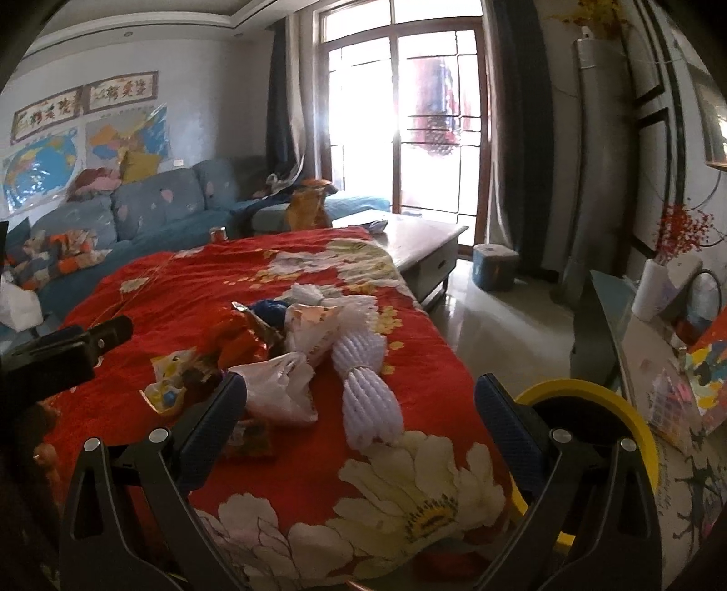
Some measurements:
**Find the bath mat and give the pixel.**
No bath mat in this image.

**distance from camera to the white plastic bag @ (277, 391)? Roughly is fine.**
0.2 m.

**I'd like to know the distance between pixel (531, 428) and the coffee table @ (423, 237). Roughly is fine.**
1.3 m.

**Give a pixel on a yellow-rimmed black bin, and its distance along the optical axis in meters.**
(586, 418), 0.3 m

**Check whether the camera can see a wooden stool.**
Nope.

